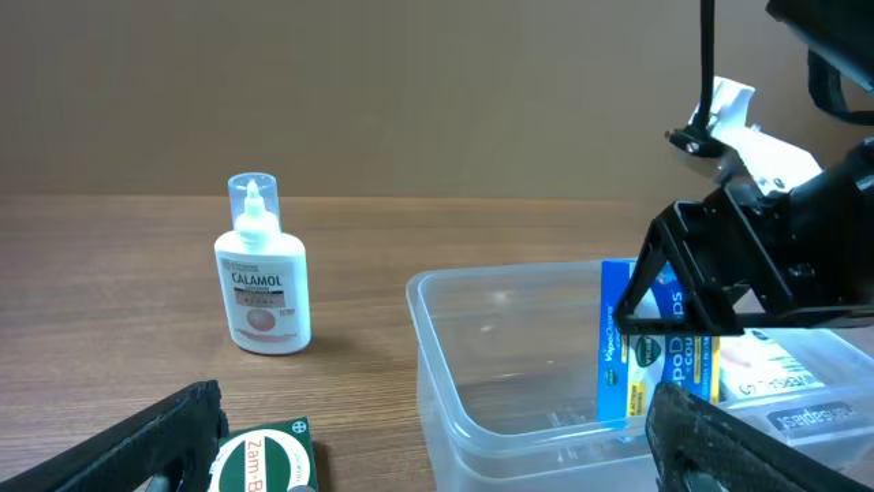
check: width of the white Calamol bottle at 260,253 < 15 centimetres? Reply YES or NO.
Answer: YES
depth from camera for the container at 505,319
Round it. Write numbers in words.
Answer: Thirty-three centimetres
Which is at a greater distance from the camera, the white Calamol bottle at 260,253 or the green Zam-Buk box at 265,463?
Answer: The white Calamol bottle
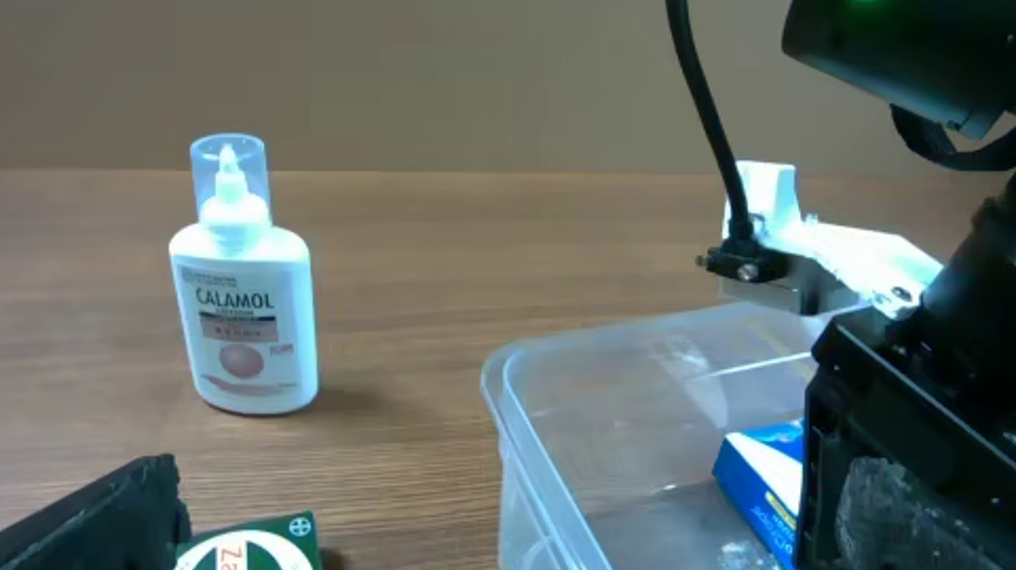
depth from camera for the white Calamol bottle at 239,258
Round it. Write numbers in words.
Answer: Twenty-nine centimetres
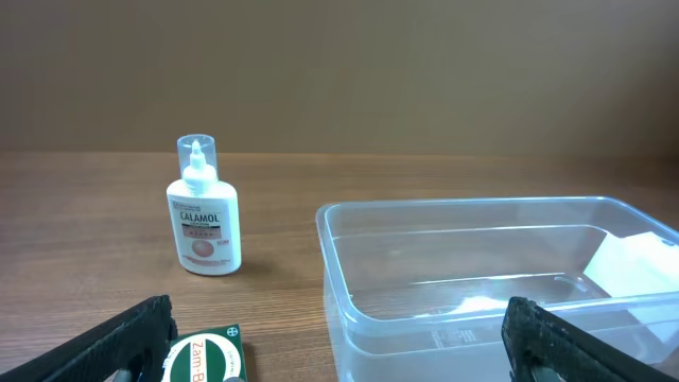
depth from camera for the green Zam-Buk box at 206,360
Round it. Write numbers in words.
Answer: Twenty-four centimetres
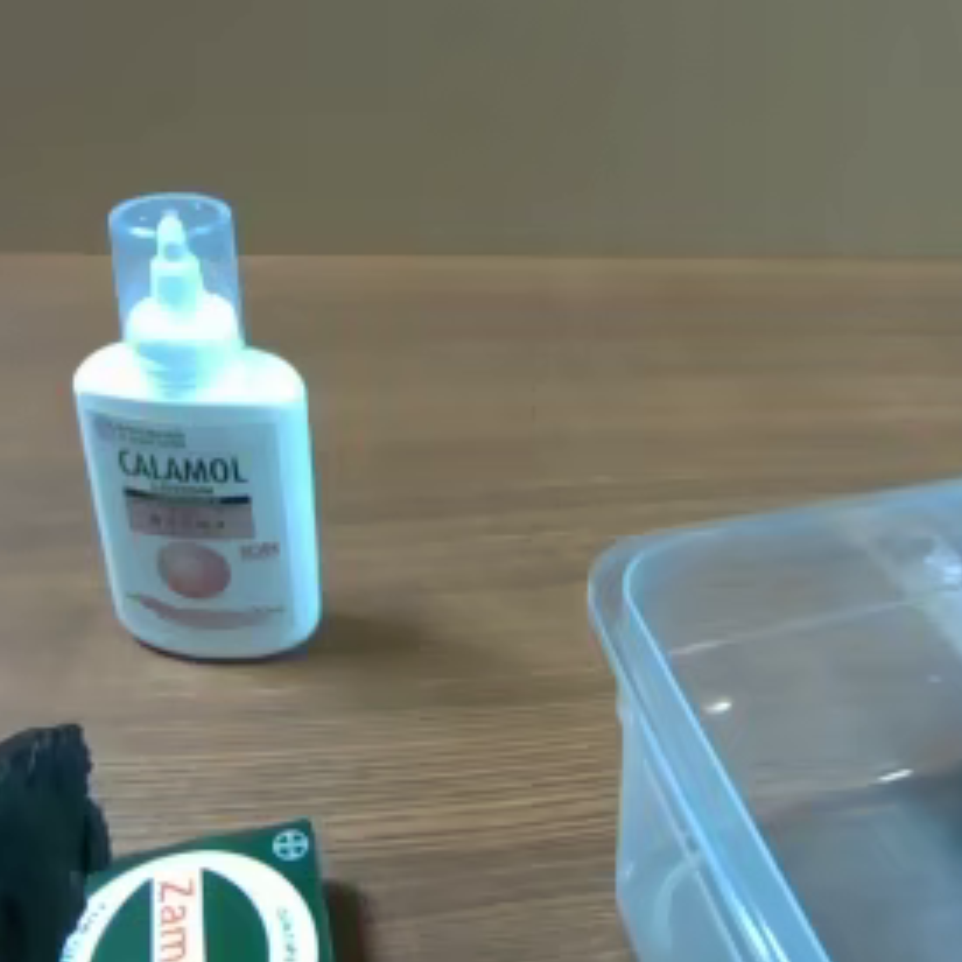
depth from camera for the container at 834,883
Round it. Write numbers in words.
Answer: Twenty-nine centimetres
